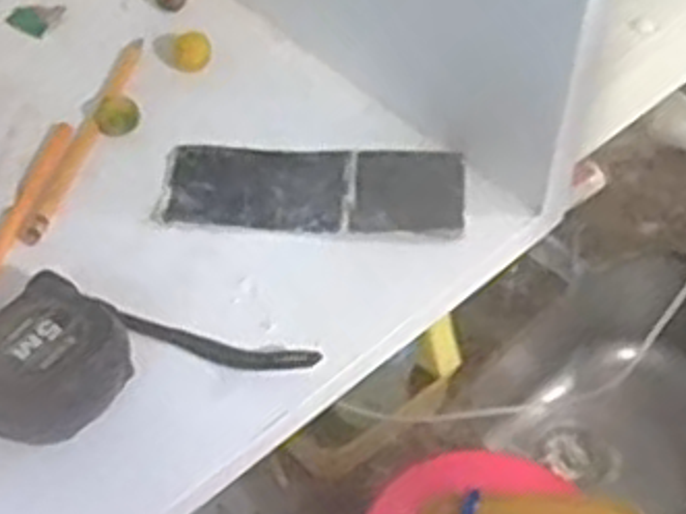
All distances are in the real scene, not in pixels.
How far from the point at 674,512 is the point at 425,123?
1.024 m

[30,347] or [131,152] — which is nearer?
[30,347]

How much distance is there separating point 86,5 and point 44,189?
0.511 feet

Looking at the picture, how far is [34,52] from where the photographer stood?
0.678m

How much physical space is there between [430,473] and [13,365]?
68.6cm

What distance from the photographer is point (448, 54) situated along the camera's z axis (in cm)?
58.2

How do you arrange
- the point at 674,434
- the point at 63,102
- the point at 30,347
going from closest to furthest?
the point at 30,347 < the point at 63,102 < the point at 674,434

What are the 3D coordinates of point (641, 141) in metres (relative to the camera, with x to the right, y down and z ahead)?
(0.376, -0.145, 1.532)

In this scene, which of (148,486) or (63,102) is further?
(63,102)

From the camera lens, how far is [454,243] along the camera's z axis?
1.915 ft

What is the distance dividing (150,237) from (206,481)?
0.439 feet

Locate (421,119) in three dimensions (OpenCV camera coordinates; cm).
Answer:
(4.1, -7.2, 62.8)

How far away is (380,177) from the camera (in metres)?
0.612

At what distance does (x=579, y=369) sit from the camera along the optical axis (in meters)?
1.573

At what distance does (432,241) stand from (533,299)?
0.820 meters

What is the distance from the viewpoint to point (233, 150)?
626 mm

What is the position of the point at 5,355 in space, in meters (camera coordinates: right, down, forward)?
(-0.143, 0.042, 0.498)

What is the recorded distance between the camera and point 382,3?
1.932 feet

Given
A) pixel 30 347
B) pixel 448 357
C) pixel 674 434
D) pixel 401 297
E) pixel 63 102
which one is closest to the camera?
pixel 30 347

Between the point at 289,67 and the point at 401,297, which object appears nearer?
the point at 401,297

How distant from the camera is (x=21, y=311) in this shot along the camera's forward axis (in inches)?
20.31

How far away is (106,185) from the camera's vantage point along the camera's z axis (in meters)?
0.606

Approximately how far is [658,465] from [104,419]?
3.694ft
